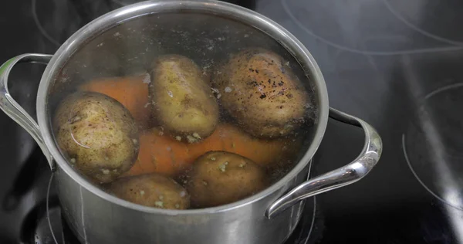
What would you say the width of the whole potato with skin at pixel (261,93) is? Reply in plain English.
The width of the whole potato with skin at pixel (261,93) is 6.9 centimetres.
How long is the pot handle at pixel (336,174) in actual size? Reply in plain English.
The real-world length of the pot handle at pixel (336,174) comes to approximately 9.1 centimetres.
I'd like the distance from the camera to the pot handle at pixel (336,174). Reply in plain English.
The camera sees the pot handle at pixel (336,174) at a depth of 50.8 centimetres.
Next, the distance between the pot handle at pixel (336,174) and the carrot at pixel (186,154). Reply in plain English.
The 3D distance between the pot handle at pixel (336,174) and the carrot at pixel (186,154) comes to 10.4 centimetres.
